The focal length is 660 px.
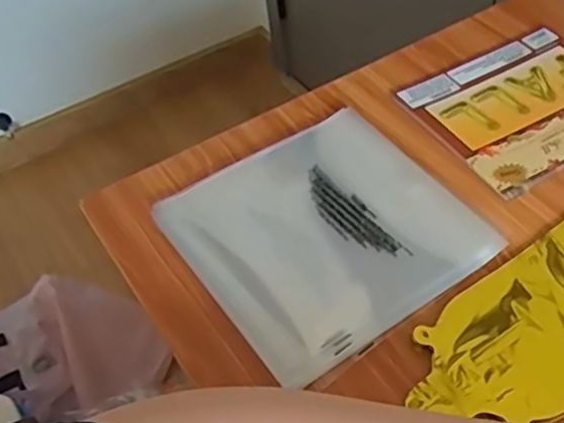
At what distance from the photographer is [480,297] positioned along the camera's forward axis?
477mm

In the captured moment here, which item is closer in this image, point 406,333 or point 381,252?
point 406,333

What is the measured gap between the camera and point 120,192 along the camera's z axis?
0.59 m

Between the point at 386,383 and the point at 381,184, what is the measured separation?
0.603 ft

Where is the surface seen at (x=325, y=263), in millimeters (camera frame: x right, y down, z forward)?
(35, 42, 515)

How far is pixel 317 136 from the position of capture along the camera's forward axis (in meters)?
0.60

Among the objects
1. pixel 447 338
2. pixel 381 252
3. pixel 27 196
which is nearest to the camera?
pixel 447 338

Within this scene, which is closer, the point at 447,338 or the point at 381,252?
the point at 447,338

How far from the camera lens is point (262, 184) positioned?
1.876 feet

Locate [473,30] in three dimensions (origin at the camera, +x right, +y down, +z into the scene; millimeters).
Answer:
(208, -191, 723)

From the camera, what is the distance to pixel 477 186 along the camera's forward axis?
0.55 m

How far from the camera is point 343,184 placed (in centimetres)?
56.8

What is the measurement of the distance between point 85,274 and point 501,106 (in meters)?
1.36

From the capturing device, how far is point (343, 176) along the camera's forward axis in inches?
22.48

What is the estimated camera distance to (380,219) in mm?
538

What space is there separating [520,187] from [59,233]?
55.55 inches

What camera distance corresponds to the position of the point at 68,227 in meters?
1.75

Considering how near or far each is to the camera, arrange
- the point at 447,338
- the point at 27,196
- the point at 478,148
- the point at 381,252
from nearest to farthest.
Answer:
1. the point at 447,338
2. the point at 381,252
3. the point at 478,148
4. the point at 27,196

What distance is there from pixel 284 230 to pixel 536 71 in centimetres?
30.2

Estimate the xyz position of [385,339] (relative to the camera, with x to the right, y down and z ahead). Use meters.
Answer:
(0.075, 0.091, 0.460)

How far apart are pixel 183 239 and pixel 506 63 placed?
1.177 feet

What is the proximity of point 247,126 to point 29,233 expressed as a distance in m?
1.24

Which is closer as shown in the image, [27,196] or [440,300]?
[440,300]
